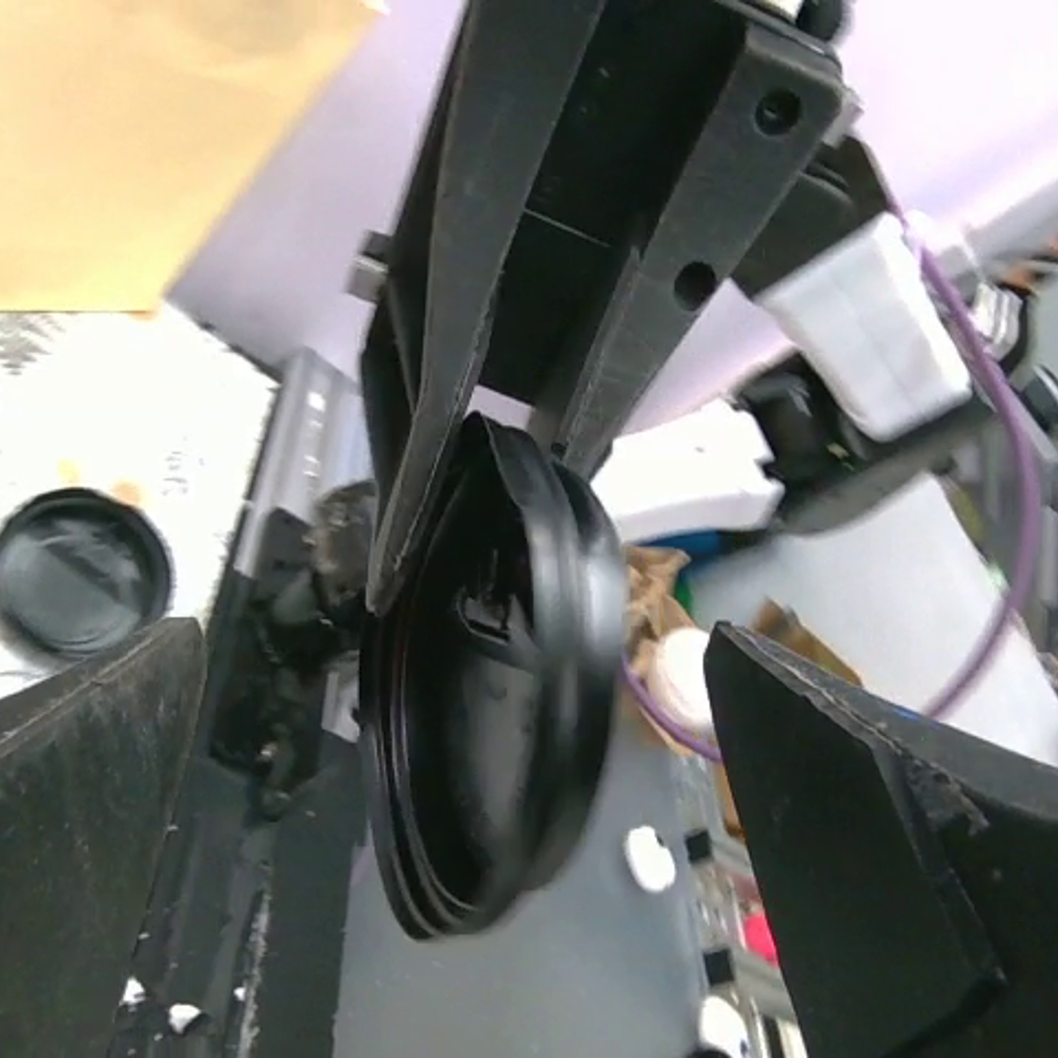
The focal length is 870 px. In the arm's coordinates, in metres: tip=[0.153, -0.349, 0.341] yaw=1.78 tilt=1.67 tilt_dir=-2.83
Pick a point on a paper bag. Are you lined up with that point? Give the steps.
Paper bag: at (31, 153)
Spot straight below the gripper: (455, 641)
Error right in the image ≈ -0.135 m
Error up in the image ≈ 0.352 m
Image right, in the arm's axes = (cos(yaw), sin(yaw)) = (cos(1.78), sin(1.78)) = (-0.208, 0.978)
Image up, in the arm's axes = (-sin(yaw), cos(yaw)) = (-0.978, -0.208)
Move = error right · image right + error up · image up = -0.135 · (-0.208, 0.978) + 0.352 · (-0.978, -0.208) = (-0.316, -0.205) m
Goal = tip + move = (0.153, -0.349) + (-0.316, -0.205) = (-0.163, -0.554) m
Length of the move = √((-0.316)² + (-0.205)²) = 0.377 m
Lined up (within 0.02 m)? 0.377 ≥ 0.02, so no
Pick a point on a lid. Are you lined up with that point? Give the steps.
Lid: at (80, 567)
Spot straight below the gripper: (455, 641)
Error right in the image ≈ -0.003 m
Error up in the image ≈ 0.230 m
Image right, in the arm's axes = (cos(yaw), sin(yaw)) = (cos(1.78), sin(1.78)) = (-0.208, 0.978)
Image up, in the arm's axes = (-sin(yaw), cos(yaw)) = (-0.978, -0.208)
Move = error right · image right + error up · image up = -0.003 · (-0.208, 0.978) + 0.230 · (-0.978, -0.208) = (-0.224, -0.051) m
Goal = tip + move = (0.153, -0.349) + (-0.224, -0.051) = (-0.071, -0.400) m
Length of the move = √((-0.224)² + (-0.051)²) = 0.230 m
Lined up (within 0.02 m)? 0.230 ≥ 0.02, so no
